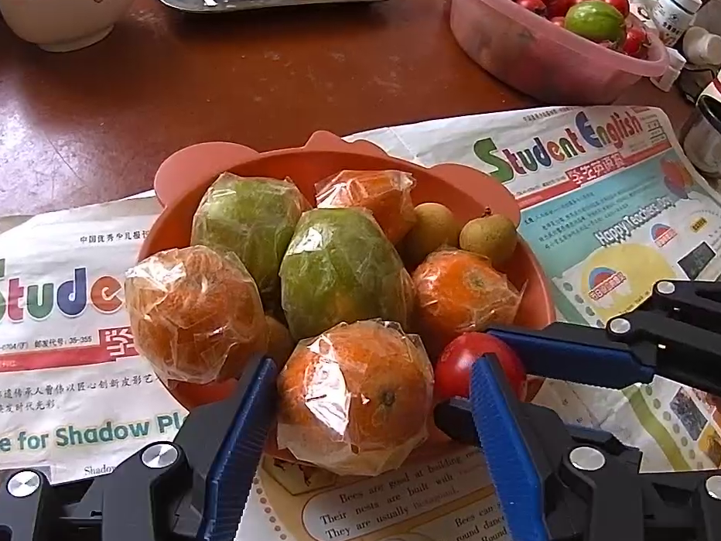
Which side of the image is free of the white bowl at column 68, row 18, right or left? -> right
If only the right half of the picture were kept, would the part of the orange fruit bowl at column 193, row 168 be cropped out? -> yes
